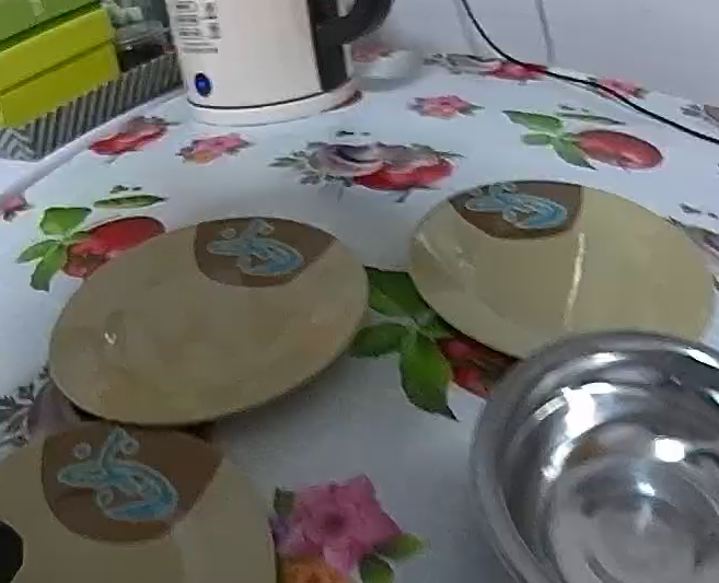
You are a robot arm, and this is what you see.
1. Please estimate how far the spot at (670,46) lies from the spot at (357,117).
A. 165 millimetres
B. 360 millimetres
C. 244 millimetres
B
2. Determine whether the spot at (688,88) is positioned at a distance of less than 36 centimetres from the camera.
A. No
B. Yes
A
